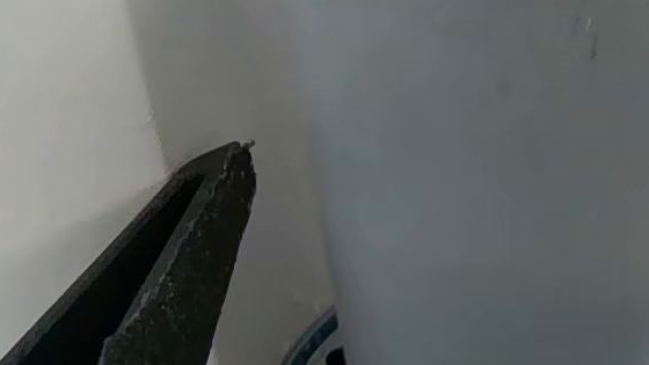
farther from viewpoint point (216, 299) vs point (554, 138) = point (216, 299)
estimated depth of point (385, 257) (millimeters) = 107
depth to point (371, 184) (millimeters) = 100
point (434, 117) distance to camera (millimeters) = 86
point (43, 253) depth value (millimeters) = 118
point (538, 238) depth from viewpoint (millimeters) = 94
